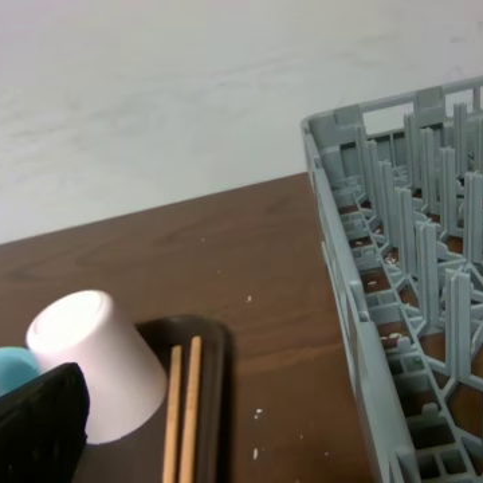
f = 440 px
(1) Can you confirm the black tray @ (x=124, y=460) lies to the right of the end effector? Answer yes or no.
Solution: no
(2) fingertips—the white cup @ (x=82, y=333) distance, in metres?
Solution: ~0.214 metres
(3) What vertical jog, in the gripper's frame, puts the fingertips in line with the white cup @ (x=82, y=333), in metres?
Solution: down: 0.092 metres
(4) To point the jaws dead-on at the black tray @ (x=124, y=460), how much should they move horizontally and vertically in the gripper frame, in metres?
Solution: left: 0.106 metres and down: 0.173 metres
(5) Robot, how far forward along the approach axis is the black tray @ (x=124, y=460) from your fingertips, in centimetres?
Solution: ~12.1 centimetres
